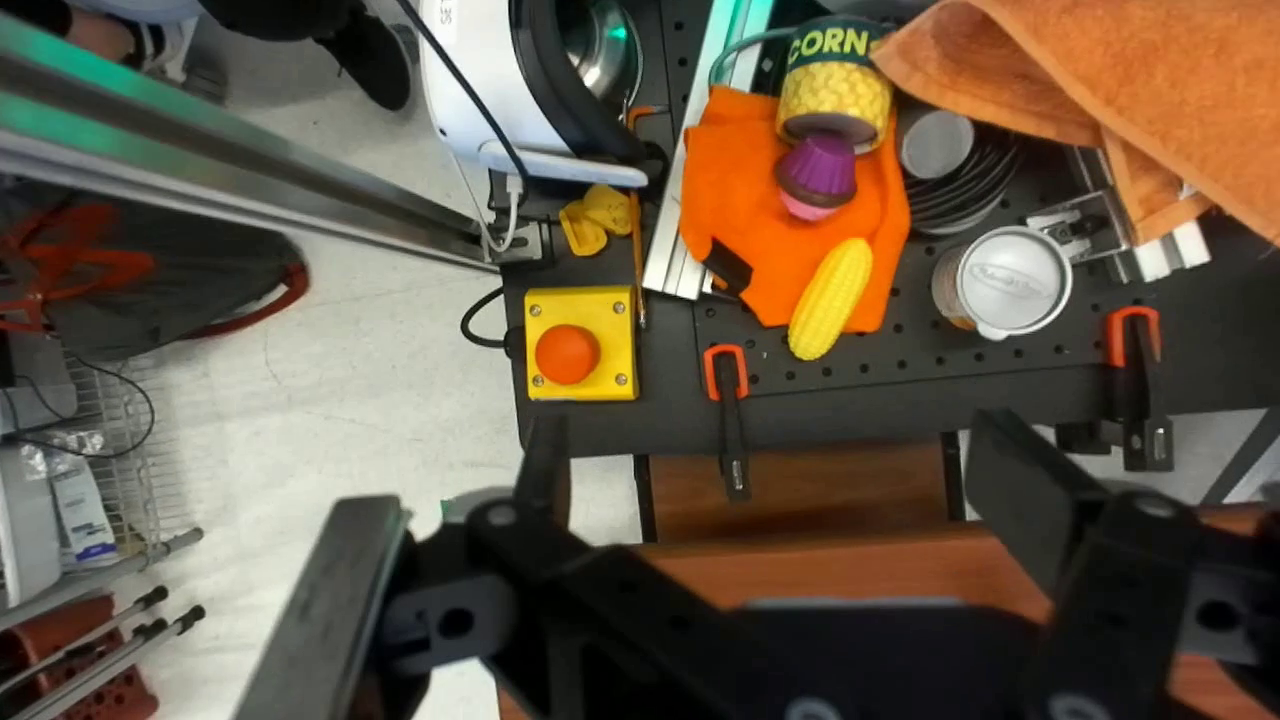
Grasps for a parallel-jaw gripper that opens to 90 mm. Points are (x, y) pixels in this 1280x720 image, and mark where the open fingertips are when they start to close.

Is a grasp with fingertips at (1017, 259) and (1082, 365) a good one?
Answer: No

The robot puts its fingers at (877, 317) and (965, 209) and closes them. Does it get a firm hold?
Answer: No

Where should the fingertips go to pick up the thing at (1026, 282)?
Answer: [[992, 352], [995, 214]]

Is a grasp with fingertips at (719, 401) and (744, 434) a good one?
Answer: No

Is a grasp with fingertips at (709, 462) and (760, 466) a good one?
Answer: Yes

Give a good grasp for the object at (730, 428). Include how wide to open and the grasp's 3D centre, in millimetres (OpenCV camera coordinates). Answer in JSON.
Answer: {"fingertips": [[707, 422], [758, 421]], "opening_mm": 37, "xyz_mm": [65, 44, 527]}

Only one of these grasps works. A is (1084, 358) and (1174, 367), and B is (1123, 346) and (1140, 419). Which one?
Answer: A

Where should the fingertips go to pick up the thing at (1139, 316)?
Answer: [[1092, 396], [1171, 370]]

